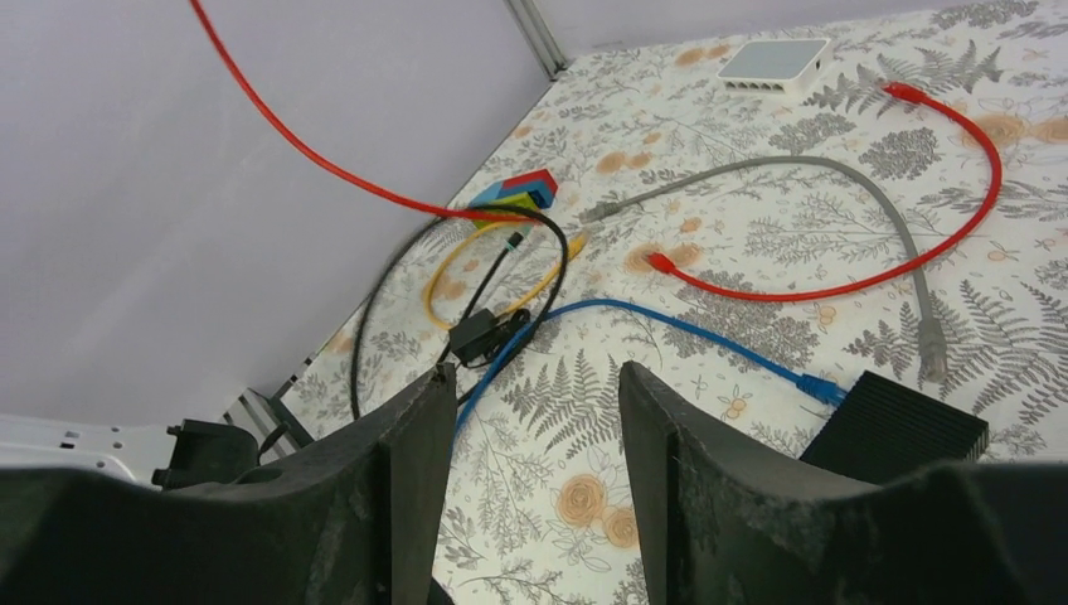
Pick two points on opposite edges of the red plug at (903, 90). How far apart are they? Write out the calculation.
True size ≈ 3.4 cm
Opposite edges: (885, 85), (925, 98)
Size in pixels = √((925 - 885)² + (98 - 85)²) = 42 px
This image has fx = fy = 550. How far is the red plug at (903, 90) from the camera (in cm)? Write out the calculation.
Depth = focal length × true size / size in pixels = 550 × 3.4 / 42 = 44.5 cm
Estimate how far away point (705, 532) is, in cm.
7.2
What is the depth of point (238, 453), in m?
0.463
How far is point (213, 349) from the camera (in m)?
0.732
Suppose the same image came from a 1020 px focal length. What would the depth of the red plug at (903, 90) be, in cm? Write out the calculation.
Depth = focal length × true size / size in pixels = 1020 × 3.4 / 42 = 82.6 cm
